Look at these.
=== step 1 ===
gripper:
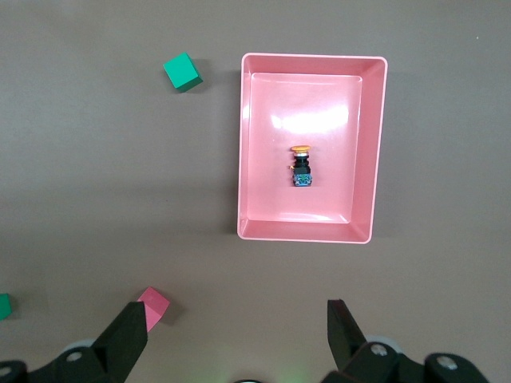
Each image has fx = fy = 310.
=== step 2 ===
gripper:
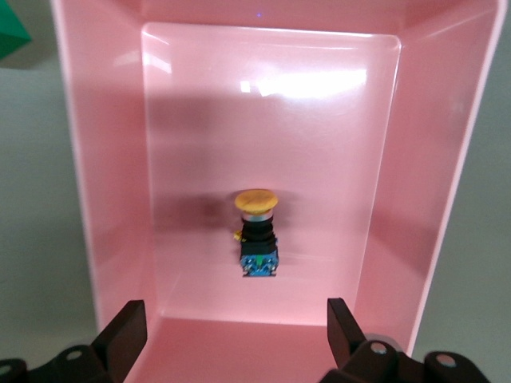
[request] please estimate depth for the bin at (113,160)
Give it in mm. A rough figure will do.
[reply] 241
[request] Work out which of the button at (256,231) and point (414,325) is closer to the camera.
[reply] point (414,325)
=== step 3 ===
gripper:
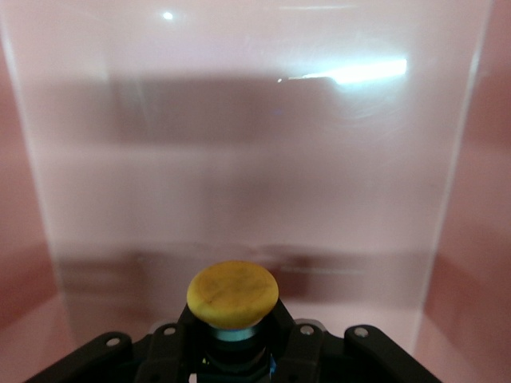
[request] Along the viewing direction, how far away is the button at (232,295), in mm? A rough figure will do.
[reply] 127
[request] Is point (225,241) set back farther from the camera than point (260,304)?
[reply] yes
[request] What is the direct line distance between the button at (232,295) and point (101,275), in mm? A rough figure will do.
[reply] 110
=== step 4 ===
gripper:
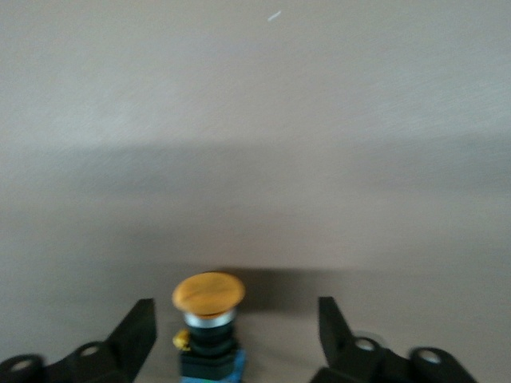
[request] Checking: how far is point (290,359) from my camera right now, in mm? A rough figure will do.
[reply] 203
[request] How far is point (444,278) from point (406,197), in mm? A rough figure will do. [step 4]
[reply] 53
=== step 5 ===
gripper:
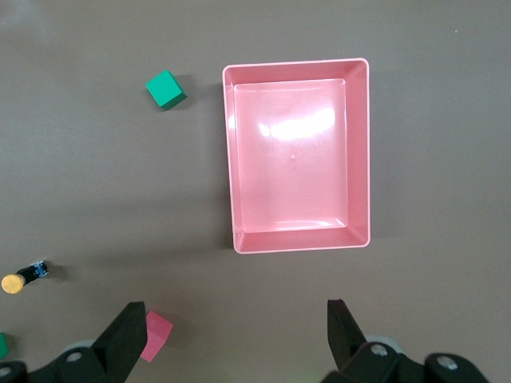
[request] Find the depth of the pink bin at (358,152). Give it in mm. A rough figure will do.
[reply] 570
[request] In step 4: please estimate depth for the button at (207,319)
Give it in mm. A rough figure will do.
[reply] 170
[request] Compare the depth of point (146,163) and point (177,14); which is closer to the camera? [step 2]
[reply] point (177,14)
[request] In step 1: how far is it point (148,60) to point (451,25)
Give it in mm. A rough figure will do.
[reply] 588
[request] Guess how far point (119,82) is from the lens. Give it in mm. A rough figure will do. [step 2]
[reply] 241
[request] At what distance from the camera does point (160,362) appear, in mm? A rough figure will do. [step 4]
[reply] 215
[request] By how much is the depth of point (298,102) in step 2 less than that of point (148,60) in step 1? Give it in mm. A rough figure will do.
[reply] 334
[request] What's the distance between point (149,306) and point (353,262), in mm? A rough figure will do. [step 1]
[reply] 438
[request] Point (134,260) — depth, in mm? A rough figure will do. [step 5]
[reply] 655
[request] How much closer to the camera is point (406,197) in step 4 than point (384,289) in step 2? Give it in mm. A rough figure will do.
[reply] 96
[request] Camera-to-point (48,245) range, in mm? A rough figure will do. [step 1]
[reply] 683
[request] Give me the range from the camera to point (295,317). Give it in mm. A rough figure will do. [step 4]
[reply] 197
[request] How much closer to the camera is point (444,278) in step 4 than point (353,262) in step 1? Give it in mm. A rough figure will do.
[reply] 486
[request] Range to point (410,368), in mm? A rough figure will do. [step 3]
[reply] 93
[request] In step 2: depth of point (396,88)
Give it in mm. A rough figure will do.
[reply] 260
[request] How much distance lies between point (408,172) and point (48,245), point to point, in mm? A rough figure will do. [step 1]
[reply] 793
